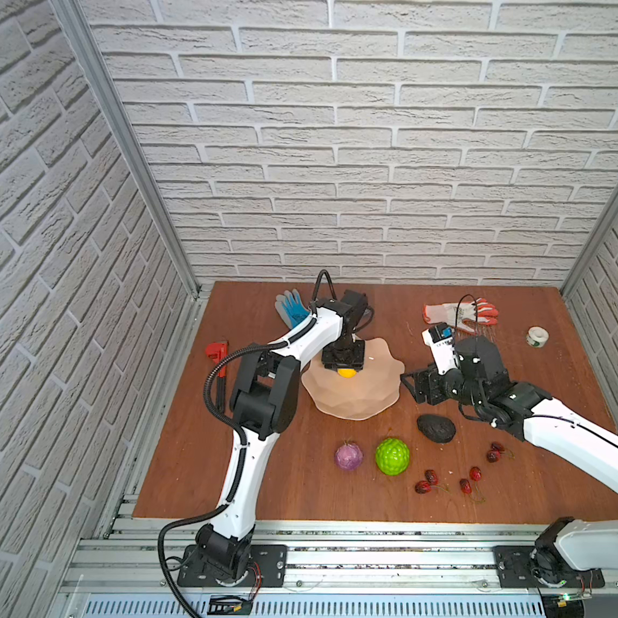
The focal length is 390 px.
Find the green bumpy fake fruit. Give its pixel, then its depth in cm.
(392, 455), 83.2 cm
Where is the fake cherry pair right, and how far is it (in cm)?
(496, 449), 89.6 cm
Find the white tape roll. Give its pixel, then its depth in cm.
(536, 335), 110.1 cm
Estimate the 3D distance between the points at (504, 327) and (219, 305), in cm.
85.9
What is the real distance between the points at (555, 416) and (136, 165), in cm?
103.1
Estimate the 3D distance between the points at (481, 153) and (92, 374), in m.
1.000
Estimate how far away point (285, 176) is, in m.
0.994
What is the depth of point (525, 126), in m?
0.902
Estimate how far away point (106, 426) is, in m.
0.853
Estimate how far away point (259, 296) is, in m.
1.224
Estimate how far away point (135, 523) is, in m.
0.820
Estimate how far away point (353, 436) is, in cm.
93.5
